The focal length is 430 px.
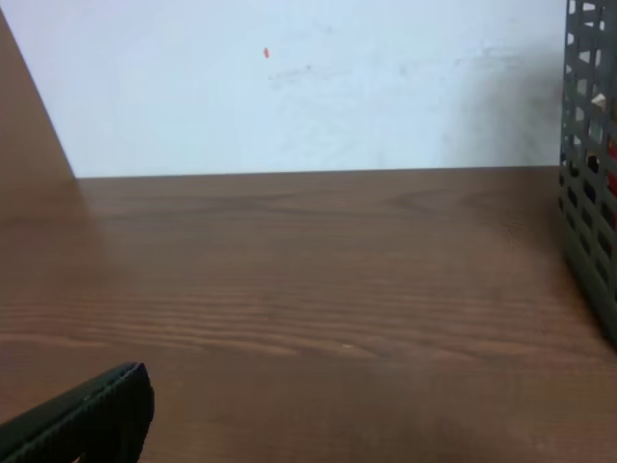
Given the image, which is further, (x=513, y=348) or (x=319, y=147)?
(x=319, y=147)

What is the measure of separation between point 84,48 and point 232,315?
464 millimetres

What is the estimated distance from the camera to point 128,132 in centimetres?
67.9

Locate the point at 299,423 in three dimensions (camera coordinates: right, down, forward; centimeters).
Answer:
(-0.6, 12.5, 28.3)

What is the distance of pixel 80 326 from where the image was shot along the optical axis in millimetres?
406

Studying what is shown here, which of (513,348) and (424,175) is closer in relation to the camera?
(513,348)

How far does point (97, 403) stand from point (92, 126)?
0.693 meters

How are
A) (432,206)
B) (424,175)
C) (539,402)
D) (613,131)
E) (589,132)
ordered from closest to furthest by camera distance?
(613,131)
(539,402)
(589,132)
(432,206)
(424,175)

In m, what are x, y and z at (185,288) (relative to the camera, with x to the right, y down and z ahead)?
(-0.117, 0.056, 0.433)

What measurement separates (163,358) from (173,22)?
435 millimetres

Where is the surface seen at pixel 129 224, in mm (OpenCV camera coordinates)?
(-222, -8, 569)

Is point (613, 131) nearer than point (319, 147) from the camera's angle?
Yes

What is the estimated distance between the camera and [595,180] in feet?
0.929

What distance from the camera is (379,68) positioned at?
21.67 inches

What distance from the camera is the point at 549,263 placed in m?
0.382

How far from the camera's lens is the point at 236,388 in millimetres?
317

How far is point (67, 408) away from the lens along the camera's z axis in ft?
0.249

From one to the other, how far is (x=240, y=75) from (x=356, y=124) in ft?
0.555

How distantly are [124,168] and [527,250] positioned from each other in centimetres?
60.2

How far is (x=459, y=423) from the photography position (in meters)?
0.262

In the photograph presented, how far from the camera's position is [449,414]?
26.9 centimetres

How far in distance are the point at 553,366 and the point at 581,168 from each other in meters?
0.150

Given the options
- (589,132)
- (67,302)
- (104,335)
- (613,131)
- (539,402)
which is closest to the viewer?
(613,131)
